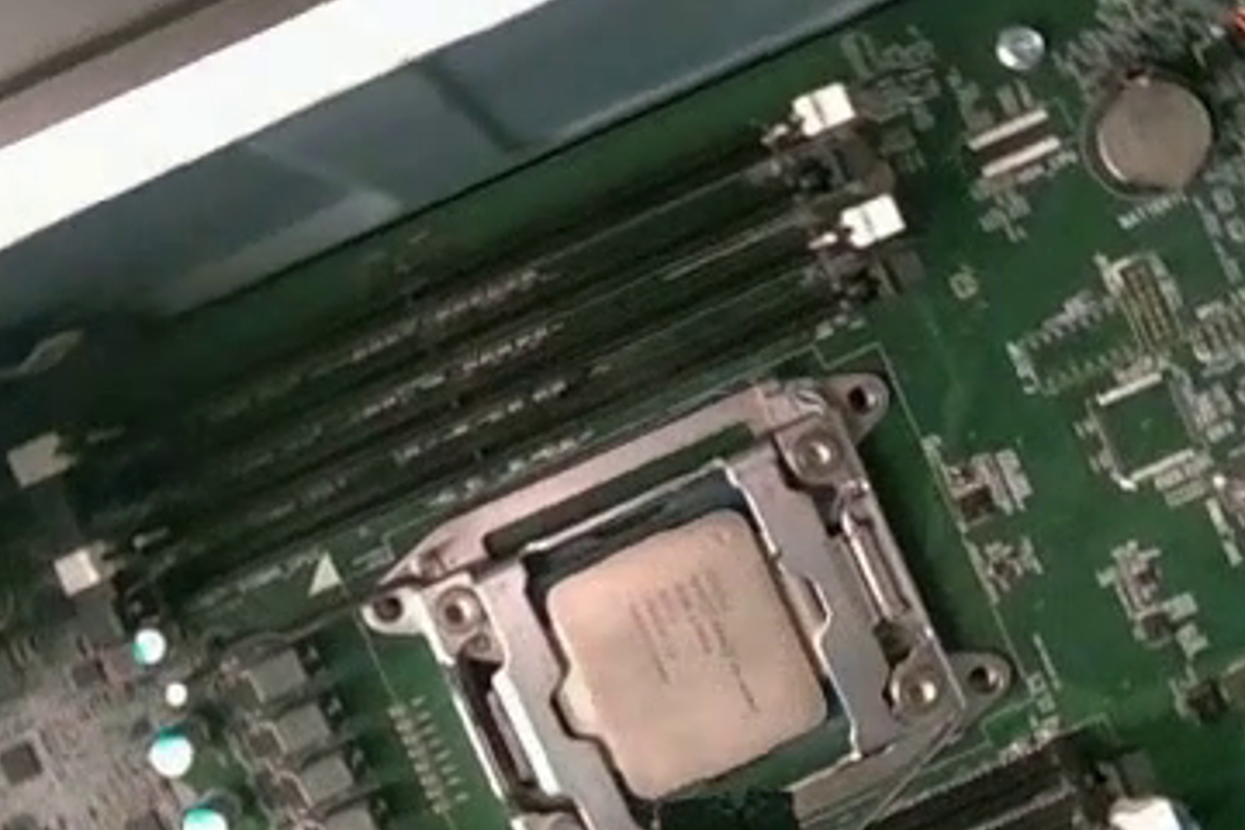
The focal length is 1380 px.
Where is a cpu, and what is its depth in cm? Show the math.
Location: (676, 641)
Edges: (561, 711), (785, 610)
Size in the image = √((785 − 561)² + (711 − 610)²) = 246 px
Physical size ≈ 4.4 cm
Distance = focal length × physical size ÷ size in the image = 1380 × 4.4 ÷ 246 = 24.7 cm
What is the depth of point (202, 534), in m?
0.249
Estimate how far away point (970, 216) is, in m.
0.249
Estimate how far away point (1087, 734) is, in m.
0.249
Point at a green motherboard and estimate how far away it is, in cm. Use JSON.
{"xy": [1177, 382], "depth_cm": 25.0}
